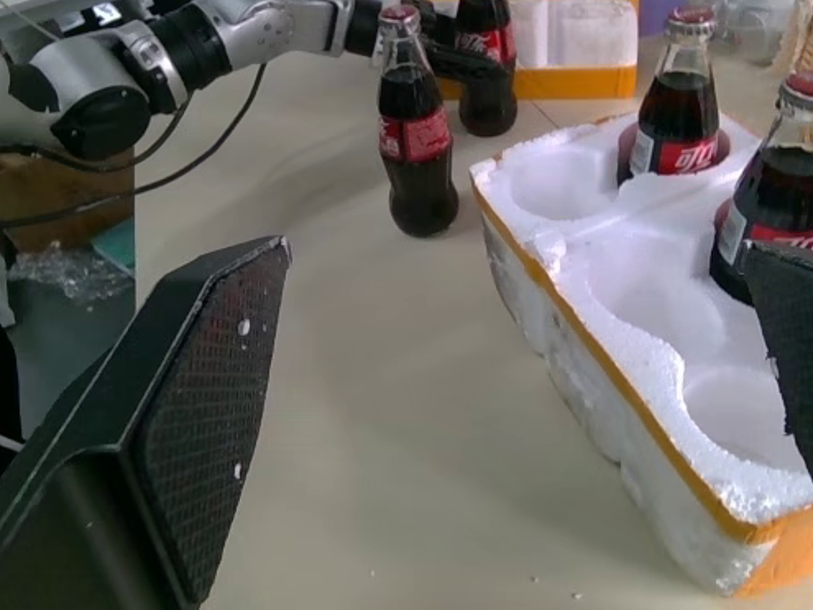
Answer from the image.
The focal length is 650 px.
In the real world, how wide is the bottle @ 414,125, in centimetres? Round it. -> The true width of the bottle @ 414,125 is 5 cm.
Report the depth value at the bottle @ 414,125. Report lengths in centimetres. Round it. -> Measured from the camera, the bottle @ 414,125 is 44 cm away.
